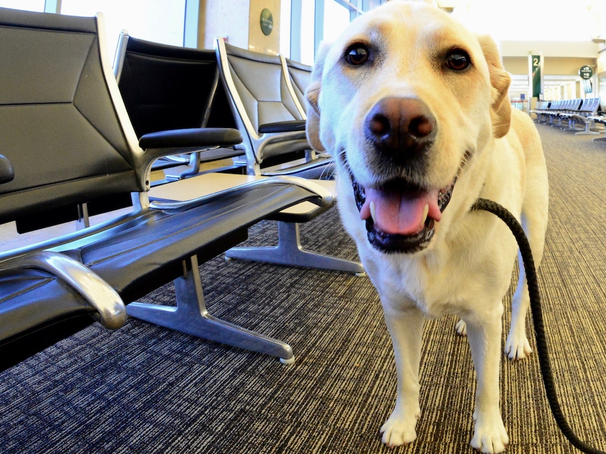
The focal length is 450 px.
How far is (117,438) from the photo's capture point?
4.26 ft

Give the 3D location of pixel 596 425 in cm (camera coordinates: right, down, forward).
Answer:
(83, 56, 126)

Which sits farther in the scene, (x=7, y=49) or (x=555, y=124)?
(x=555, y=124)

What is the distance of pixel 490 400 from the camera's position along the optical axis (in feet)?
3.95

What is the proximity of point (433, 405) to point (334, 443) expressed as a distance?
1.13ft

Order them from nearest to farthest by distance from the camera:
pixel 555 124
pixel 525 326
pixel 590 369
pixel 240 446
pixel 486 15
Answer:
pixel 240 446
pixel 590 369
pixel 525 326
pixel 555 124
pixel 486 15

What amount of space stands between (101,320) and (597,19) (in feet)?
106

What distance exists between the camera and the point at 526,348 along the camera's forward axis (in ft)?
5.29

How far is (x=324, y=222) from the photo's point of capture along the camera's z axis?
140 inches

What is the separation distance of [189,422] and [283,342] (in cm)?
48

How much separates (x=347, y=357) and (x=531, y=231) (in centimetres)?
79

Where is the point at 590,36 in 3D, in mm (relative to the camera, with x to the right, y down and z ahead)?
(17256, -11460, 26966)

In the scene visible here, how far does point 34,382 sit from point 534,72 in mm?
31880

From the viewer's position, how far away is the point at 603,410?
132 centimetres

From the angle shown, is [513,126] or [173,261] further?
[513,126]

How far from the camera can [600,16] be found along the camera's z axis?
82.1 feet

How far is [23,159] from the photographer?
1524mm

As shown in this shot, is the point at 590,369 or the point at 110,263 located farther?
the point at 590,369

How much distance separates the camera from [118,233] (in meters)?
1.33

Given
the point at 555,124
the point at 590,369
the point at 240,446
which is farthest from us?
the point at 555,124

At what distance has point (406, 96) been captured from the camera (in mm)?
777

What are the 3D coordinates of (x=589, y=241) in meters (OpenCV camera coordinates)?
(1.84, 0.10, 2.89)

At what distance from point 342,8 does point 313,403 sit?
39.9ft
